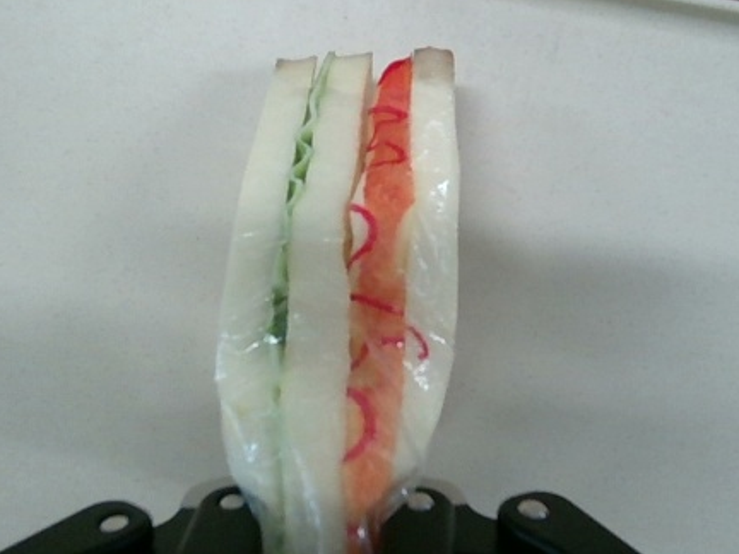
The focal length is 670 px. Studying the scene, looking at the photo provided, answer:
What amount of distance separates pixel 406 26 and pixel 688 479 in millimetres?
187

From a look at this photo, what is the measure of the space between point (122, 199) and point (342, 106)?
98 mm

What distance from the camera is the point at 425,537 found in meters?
0.11

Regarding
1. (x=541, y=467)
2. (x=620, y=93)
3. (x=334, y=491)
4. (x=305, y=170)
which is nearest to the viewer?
(x=334, y=491)

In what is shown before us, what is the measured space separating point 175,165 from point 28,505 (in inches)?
5.40

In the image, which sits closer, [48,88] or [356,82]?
[356,82]

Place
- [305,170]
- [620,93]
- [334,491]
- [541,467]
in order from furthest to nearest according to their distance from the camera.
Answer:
[541,467]
[620,93]
[305,170]
[334,491]

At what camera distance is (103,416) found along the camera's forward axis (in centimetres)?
23.8

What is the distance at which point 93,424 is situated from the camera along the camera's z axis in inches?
9.41

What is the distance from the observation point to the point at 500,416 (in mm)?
236

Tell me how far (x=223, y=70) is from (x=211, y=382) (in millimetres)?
106

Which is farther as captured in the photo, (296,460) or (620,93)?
(620,93)

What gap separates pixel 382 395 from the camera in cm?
12.7

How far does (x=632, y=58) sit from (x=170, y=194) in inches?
6.14

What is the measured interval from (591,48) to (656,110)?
29 mm

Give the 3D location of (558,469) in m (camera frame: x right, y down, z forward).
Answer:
(0.068, 0.068, 0.240)

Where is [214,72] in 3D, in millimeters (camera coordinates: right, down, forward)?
(-50, -66, 209)

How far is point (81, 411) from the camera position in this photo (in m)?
0.24

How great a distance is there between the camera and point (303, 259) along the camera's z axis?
13.6 centimetres

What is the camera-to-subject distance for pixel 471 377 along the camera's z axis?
0.23m

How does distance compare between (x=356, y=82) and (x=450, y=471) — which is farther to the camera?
(x=450, y=471)

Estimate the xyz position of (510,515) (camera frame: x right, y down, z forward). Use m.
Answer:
(0.024, 0.040, 0.114)

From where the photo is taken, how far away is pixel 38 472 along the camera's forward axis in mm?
244
